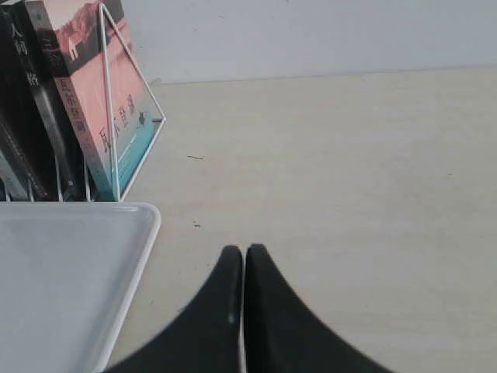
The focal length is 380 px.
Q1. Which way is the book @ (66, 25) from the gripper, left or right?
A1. left

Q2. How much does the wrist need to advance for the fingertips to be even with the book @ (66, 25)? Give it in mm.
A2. 253

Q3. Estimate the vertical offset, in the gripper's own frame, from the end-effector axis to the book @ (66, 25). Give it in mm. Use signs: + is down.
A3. -72

